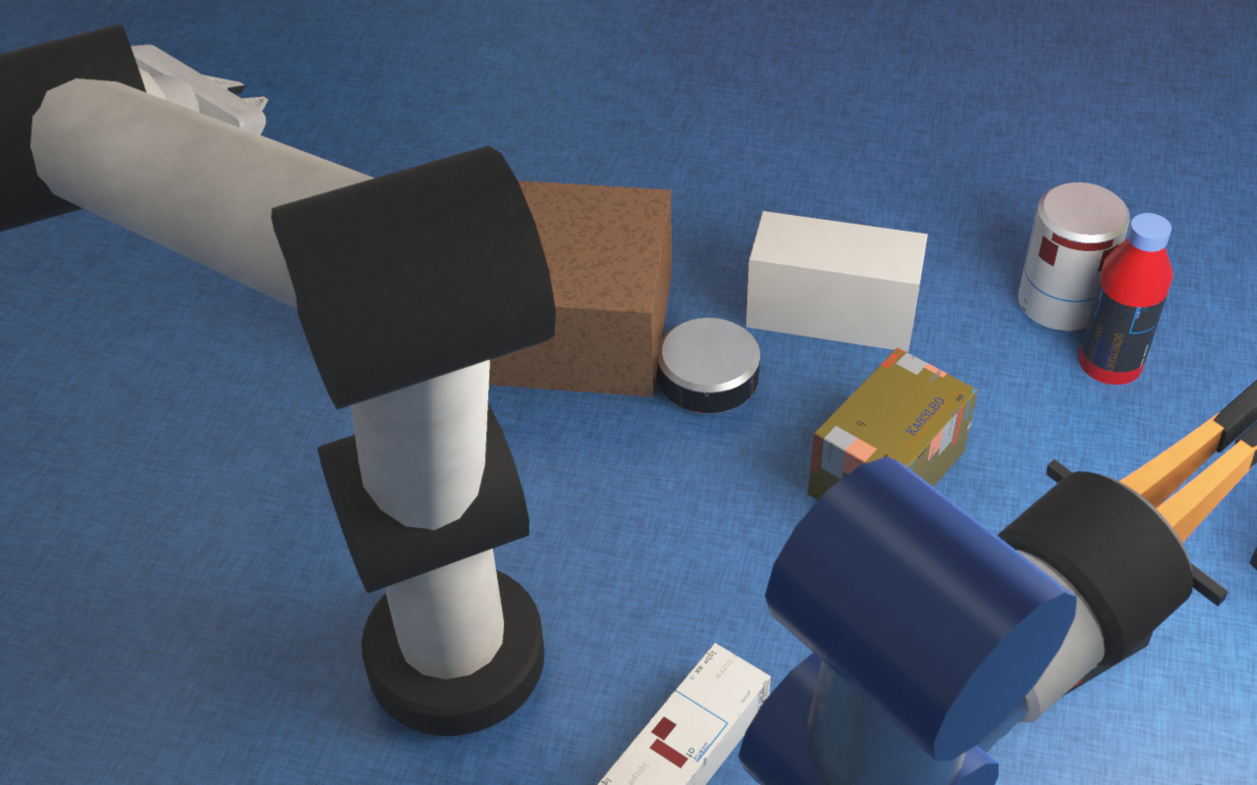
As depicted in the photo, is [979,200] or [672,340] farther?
[979,200]

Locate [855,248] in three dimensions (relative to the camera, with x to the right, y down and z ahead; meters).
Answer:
(0.189, -0.120, 1.283)

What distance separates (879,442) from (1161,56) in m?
0.684

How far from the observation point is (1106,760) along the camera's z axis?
1.051 m

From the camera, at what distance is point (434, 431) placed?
801mm

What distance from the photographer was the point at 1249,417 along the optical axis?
0.757m

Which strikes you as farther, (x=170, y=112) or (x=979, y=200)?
(x=979, y=200)

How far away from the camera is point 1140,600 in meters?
0.686

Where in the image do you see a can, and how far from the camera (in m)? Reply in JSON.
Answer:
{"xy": [1069, 253], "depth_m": 1.258}

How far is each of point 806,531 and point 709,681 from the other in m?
0.520

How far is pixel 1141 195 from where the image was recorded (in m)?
1.442

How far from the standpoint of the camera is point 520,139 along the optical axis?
1.521 m

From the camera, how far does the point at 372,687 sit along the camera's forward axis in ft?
3.552

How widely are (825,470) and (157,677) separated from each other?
51.6 cm

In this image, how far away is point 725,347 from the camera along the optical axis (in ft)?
4.180

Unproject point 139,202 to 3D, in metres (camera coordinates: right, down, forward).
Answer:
(-0.255, -0.099, 0.805)

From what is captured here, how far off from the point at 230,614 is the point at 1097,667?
631 mm

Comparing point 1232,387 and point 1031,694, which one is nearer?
point 1031,694
